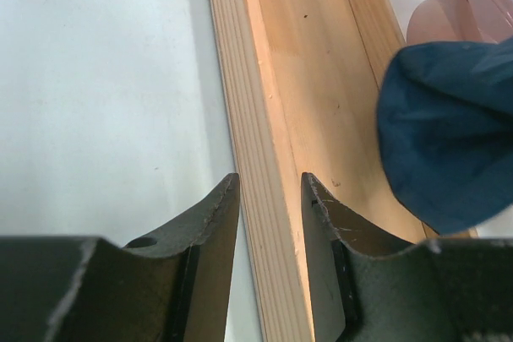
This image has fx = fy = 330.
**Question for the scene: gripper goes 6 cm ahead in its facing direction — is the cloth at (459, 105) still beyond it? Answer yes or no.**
Yes

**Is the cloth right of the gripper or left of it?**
Right

